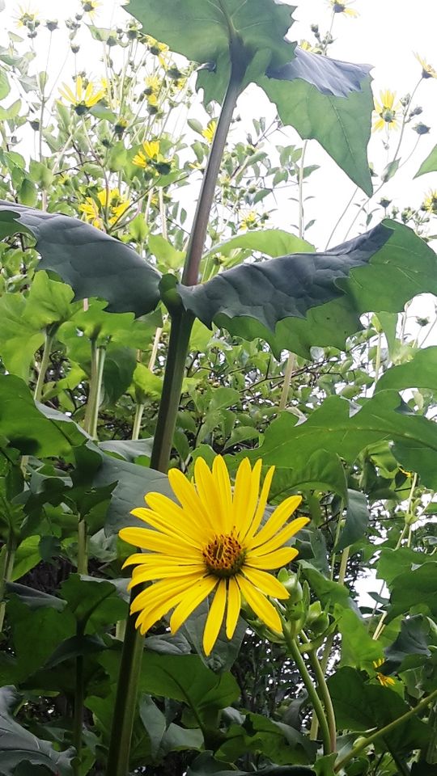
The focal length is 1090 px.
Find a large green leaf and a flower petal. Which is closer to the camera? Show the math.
Large green leaf: pixel (286, 295), depth ≈ 51.6 cm
Flower petal: pixel (214, 617), depth ≈ 44.7 cm
Comparison: 44.7 < 51.6
Closer to the camera: flower petal
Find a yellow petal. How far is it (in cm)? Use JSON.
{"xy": [261, 503], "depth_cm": 46.1}
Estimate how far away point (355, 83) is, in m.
0.619
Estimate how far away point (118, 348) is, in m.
0.687
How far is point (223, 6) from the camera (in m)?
0.581
